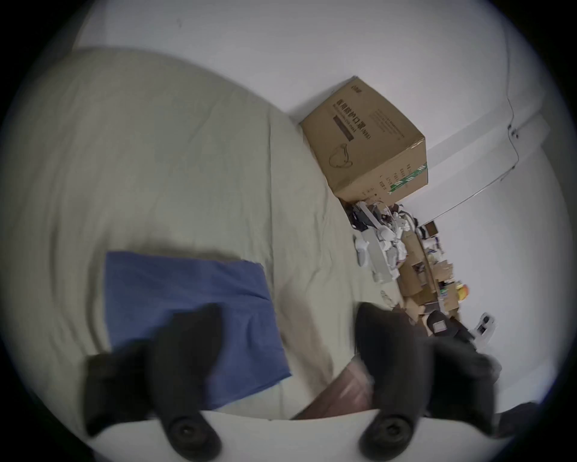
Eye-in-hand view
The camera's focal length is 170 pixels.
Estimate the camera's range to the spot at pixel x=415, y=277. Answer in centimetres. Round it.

About 126 centimetres.

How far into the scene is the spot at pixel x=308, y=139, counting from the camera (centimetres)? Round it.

About 91 centimetres.

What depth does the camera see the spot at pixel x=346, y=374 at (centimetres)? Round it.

About 31 centimetres.

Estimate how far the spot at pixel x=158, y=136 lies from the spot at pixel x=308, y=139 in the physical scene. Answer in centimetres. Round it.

About 85 centimetres.

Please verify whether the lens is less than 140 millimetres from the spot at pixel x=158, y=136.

Nope.

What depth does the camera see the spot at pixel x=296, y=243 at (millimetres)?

About 395 millimetres.

